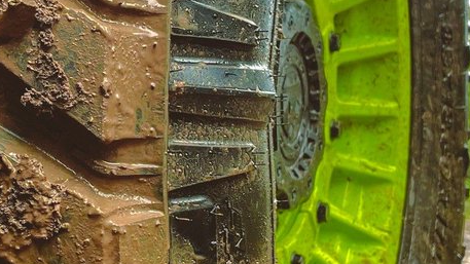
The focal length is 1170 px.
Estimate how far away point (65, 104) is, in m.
0.468
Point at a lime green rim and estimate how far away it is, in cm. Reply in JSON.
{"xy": [355, 107], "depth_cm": 92.3}
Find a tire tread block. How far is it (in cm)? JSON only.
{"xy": [52, 213], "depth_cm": 46.4}
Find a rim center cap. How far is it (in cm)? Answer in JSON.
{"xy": [299, 105], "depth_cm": 83.6}
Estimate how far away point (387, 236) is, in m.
0.896
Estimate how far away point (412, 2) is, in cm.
90.4
